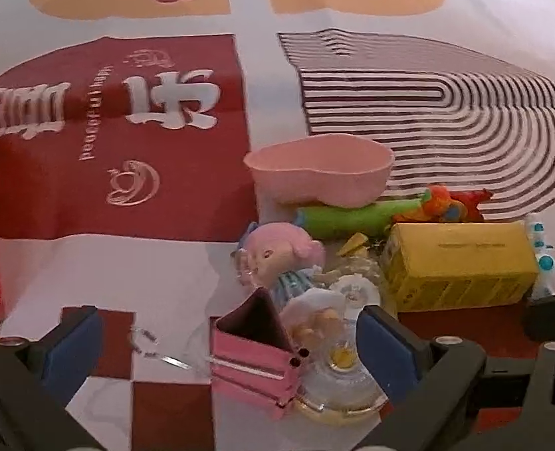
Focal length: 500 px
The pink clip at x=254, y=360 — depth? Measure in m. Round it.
About 0.16 metres.
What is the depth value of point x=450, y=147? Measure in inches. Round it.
About 12 inches.
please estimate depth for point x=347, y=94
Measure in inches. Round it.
About 12 inches.
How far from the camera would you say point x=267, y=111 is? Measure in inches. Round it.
About 12 inches.
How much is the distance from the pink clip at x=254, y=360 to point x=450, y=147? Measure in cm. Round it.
About 20 centimetres.
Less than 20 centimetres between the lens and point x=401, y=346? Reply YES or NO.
YES.
